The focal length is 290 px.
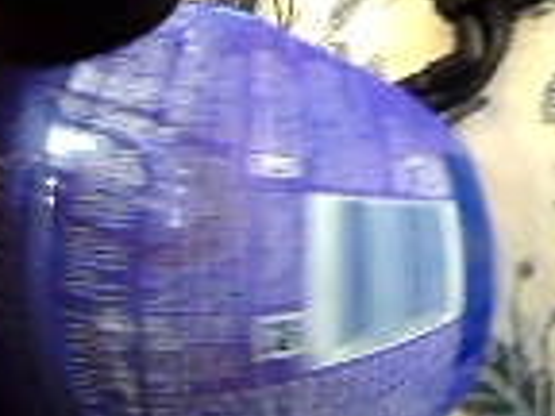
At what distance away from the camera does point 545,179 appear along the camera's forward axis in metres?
0.052

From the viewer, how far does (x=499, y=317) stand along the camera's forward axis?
6.4cm

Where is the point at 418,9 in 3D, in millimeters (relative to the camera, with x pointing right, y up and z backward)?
(54, 80, -93)

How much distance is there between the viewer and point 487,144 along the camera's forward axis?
6.7cm

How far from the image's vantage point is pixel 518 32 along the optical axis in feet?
0.179

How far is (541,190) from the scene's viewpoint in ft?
0.175

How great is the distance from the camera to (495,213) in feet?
0.216

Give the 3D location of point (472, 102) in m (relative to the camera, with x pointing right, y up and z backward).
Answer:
(0.056, 0.029, -0.070)

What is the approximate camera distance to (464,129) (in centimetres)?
7.3

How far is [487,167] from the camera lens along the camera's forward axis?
67mm

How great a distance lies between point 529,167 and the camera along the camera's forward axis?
5.6 cm
